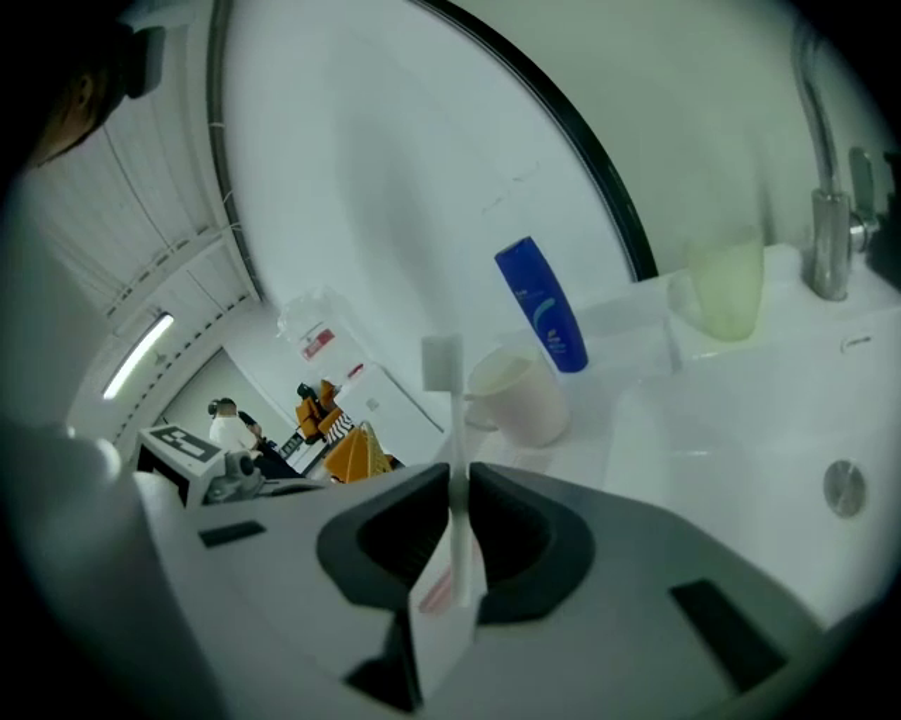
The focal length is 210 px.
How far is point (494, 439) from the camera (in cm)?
25.9
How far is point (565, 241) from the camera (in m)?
0.253
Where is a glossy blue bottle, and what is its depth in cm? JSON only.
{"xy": [532, 283], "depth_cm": 21.7}
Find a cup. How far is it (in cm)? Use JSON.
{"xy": [514, 383], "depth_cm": 17.6}
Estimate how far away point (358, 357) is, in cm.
104.1
